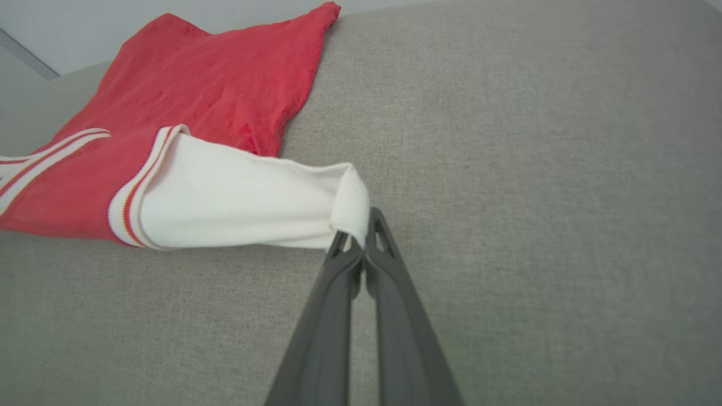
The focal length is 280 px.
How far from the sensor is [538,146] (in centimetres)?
18.7

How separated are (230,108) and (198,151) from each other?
0.430 feet

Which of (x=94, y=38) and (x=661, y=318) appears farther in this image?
(x=94, y=38)

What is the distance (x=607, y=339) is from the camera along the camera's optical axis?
0.436 ft

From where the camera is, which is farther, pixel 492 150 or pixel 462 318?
pixel 492 150

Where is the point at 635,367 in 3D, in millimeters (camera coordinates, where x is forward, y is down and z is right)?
(125, 82, 135)

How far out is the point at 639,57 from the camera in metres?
0.215

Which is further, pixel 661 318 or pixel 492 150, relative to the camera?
pixel 492 150

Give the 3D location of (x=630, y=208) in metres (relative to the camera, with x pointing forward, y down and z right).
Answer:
(0.158, 0.006, 0.162)

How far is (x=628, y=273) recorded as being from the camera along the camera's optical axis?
143 mm

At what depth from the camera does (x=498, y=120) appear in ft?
0.667

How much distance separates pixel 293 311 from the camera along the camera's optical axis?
169mm

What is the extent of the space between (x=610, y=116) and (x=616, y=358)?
0.161m

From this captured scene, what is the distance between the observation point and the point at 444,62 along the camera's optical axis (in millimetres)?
248

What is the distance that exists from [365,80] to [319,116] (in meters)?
0.056

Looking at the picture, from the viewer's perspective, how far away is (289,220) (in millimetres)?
132

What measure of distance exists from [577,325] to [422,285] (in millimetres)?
82

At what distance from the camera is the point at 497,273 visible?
156 millimetres

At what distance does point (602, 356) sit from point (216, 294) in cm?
22.6

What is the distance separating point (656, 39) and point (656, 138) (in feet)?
0.418

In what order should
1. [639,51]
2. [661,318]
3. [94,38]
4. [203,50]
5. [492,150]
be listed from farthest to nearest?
[94,38], [203,50], [639,51], [492,150], [661,318]

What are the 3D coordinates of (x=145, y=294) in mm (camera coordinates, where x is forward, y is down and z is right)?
(196, 70, -157)

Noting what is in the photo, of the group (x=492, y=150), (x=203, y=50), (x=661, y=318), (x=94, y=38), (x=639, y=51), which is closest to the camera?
(x=661, y=318)
